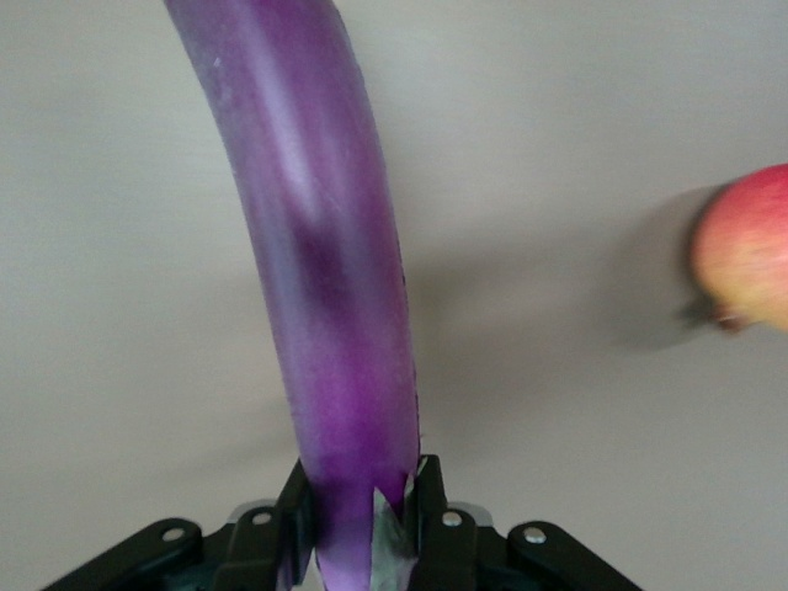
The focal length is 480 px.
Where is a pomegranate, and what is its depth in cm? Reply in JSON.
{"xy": [740, 240], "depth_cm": 20.1}
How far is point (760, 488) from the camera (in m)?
0.277
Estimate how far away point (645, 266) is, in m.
0.245
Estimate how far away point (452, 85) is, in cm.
22.3
